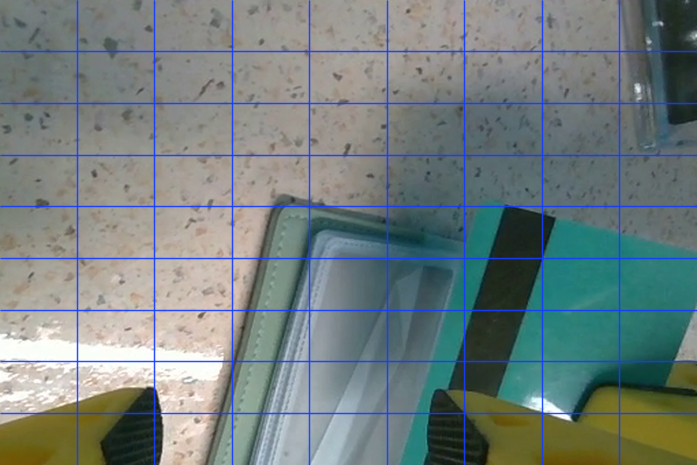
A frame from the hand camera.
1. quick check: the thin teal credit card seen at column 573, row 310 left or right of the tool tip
right
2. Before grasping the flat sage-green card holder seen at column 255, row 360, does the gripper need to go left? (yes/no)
Yes
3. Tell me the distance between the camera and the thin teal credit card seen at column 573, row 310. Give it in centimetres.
13.1
